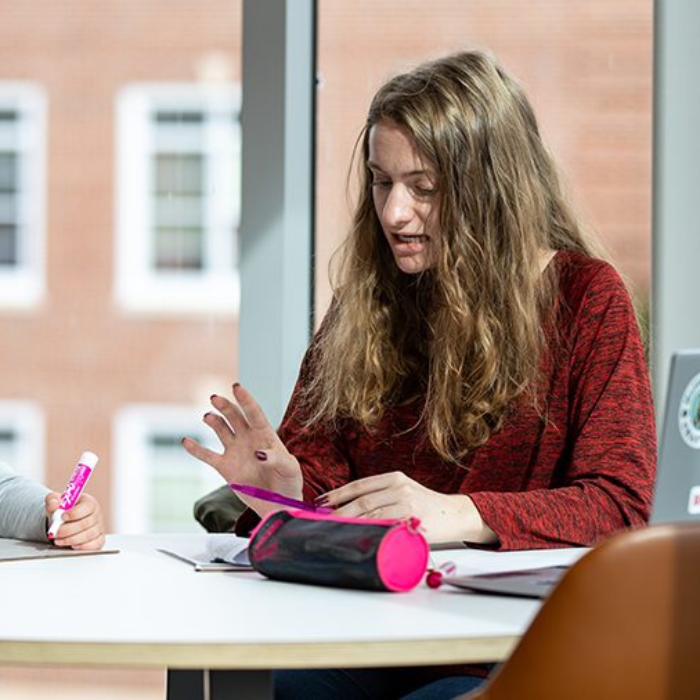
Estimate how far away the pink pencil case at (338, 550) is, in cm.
294.2
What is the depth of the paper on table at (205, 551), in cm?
321.6
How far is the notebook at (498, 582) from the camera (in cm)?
293.1
